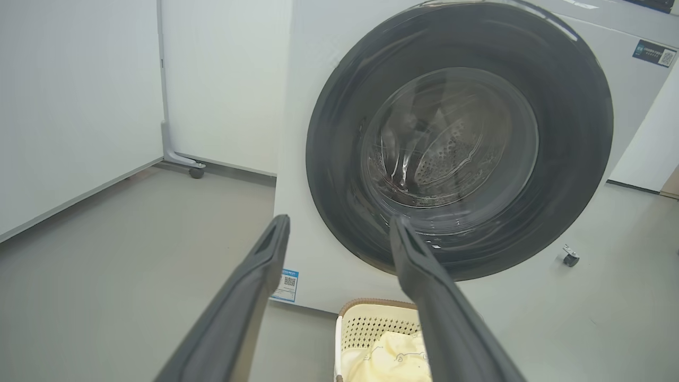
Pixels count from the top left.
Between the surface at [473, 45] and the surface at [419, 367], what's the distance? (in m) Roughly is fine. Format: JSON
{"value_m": 0.55}
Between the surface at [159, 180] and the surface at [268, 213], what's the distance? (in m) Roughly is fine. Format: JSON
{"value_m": 0.53}
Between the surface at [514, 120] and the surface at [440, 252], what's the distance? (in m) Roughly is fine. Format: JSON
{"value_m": 0.26}
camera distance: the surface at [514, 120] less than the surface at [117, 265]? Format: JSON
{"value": true}
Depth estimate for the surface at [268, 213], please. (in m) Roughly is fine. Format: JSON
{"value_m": 1.03}
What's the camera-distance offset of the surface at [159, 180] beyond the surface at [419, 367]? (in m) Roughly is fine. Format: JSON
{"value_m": 0.65}
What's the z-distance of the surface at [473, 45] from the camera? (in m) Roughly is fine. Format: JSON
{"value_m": 0.37}
